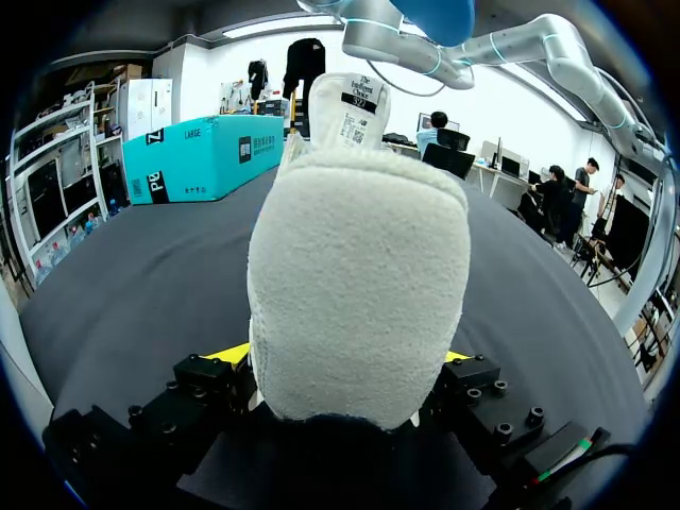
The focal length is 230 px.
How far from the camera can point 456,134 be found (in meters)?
1.404

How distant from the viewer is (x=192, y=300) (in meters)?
0.158

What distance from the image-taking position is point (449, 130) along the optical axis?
141.6cm

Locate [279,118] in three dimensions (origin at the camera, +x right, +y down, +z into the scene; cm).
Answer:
(-17.4, -42.3, 55.8)

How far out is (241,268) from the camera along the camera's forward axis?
0.654 ft

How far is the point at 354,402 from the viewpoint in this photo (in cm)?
5.5

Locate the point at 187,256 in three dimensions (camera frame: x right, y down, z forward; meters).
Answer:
(-0.166, -0.004, 0.208)

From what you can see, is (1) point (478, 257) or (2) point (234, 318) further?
(1) point (478, 257)

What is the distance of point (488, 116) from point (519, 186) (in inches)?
50.42

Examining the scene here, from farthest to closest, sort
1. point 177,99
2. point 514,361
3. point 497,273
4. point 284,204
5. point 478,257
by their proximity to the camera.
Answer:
1. point 177,99
2. point 478,257
3. point 497,273
4. point 514,361
5. point 284,204

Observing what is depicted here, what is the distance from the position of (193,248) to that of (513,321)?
1.134 feet

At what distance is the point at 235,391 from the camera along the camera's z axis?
2.59 inches

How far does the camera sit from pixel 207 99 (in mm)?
2309

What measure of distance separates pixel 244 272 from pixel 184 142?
29.7 centimetres

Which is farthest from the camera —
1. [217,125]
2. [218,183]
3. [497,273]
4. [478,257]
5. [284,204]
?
[218,183]

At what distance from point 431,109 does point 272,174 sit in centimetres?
302.3

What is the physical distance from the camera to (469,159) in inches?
59.00

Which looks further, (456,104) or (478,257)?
(456,104)

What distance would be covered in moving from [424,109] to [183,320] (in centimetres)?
336.9

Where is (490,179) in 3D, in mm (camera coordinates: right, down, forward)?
(2147, -1147, 2490)

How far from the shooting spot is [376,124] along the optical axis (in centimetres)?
13.6

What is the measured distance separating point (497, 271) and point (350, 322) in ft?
0.852

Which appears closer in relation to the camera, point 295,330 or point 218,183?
point 295,330
